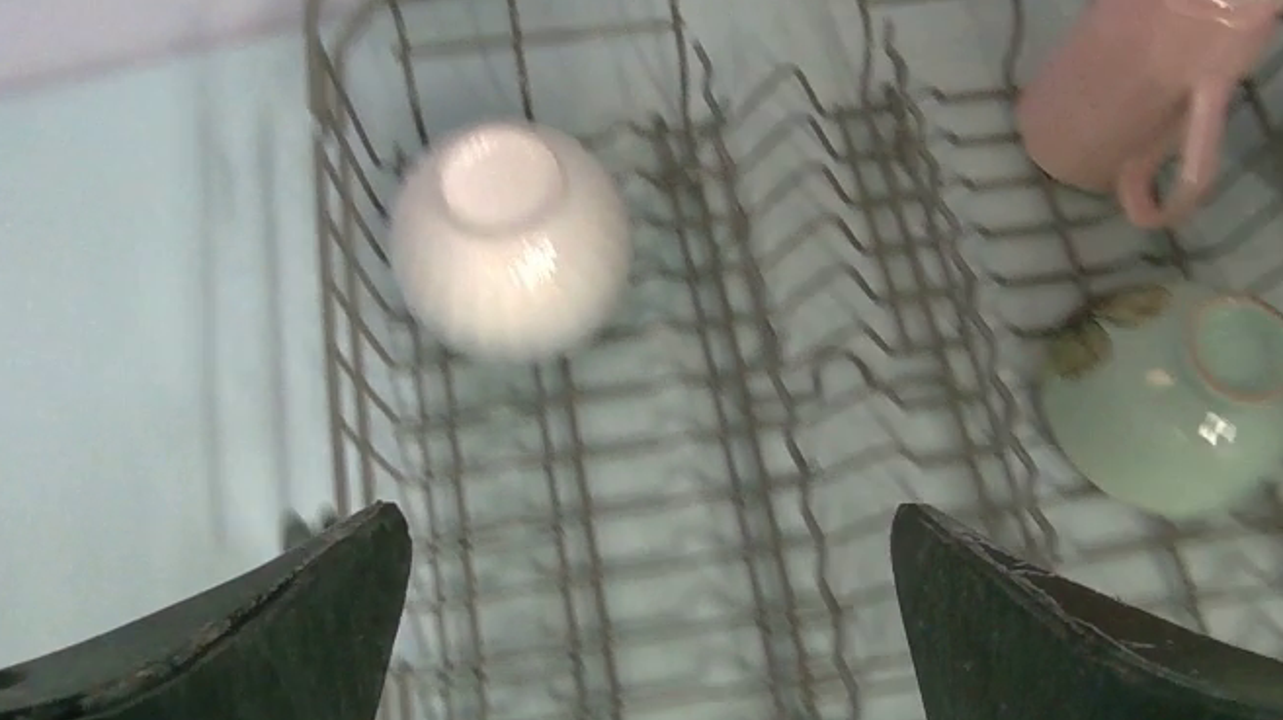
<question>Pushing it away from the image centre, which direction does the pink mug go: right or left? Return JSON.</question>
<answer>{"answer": "right"}</answer>
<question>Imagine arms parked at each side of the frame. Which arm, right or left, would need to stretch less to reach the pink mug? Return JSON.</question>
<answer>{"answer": "right"}</answer>
